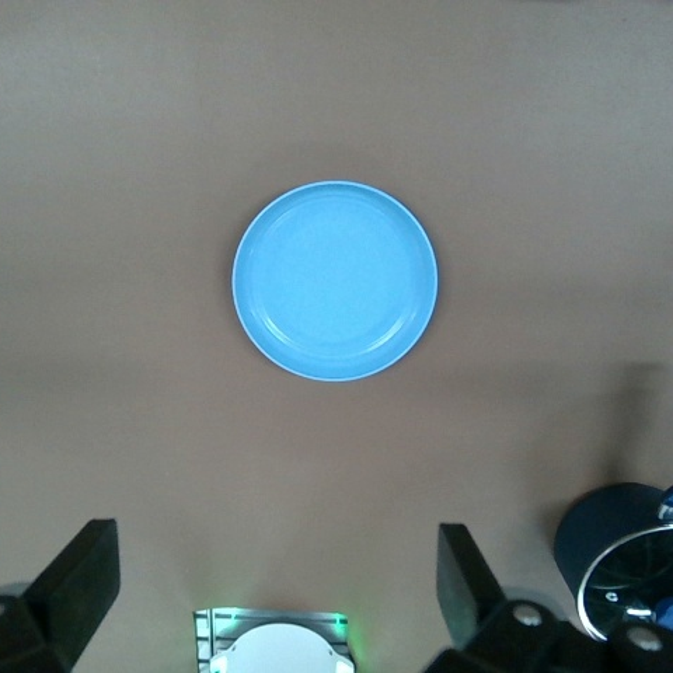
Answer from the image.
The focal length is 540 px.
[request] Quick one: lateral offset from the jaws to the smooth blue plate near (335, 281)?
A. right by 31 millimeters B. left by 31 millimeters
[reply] A
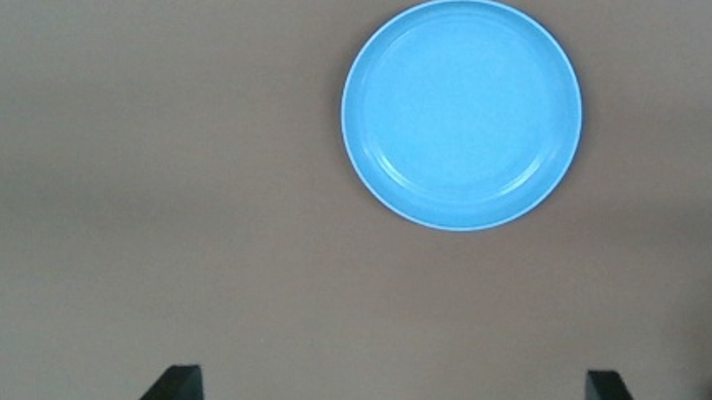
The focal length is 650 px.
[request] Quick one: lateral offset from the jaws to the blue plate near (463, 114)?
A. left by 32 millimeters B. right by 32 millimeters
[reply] B
